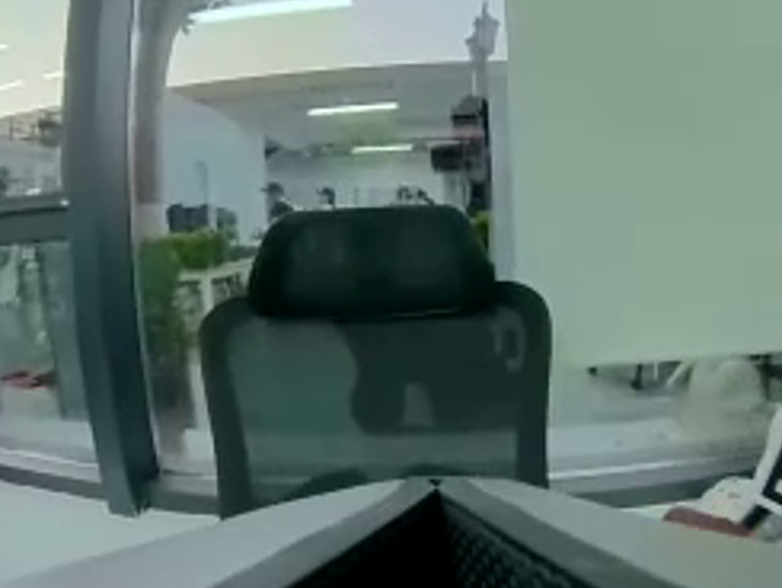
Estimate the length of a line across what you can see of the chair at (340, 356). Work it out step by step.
Actual size ≈ 51.7 cm
Endpoints: (203, 370), (549, 335)
Size in the image = √((549 − 203)² + (370 − 335)²) = 348 px
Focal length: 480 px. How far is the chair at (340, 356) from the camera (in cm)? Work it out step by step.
Depth = focal length × actual size ÷ size in the image = 480 × 51.7 ÷ 348 = 71.3 cm
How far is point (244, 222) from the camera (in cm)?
99.8
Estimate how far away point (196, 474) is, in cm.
104.2
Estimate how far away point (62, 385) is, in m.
1.073
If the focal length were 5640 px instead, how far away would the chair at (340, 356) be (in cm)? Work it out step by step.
Depth = focal length × actual size ÷ size in the image = 5640 × 51.7 ÷ 348 = 837.9 cm
